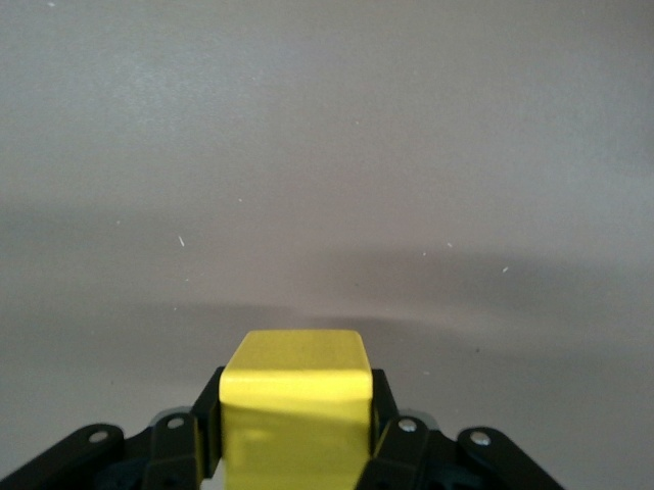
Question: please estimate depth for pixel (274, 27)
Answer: 8.3 inches

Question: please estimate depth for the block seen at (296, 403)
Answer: 5.1 inches

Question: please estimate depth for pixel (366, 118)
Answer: 8.6 inches

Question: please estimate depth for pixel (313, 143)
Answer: 8.7 inches

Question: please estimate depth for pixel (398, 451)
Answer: 4.0 inches

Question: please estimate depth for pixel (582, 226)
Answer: 8.9 inches

